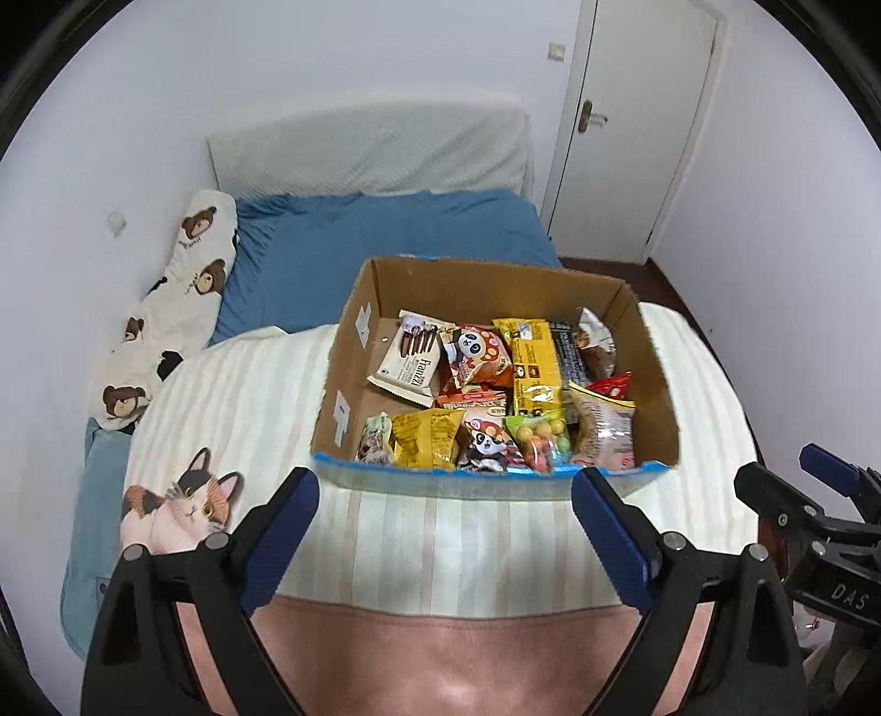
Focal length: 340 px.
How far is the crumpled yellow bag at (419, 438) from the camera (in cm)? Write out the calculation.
Real size ~ 6.4 cm
Endpoints: (392, 437), (455, 440)
Size in the image = sqrt((455 - 392)**2 + (440 - 437)**2) = 63 px
Depth = focal length * real size / size in the image = 340 * 6.4 / 63 = 34.5 cm
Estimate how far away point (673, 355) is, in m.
0.427
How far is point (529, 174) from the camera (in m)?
1.434
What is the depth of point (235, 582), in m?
0.057
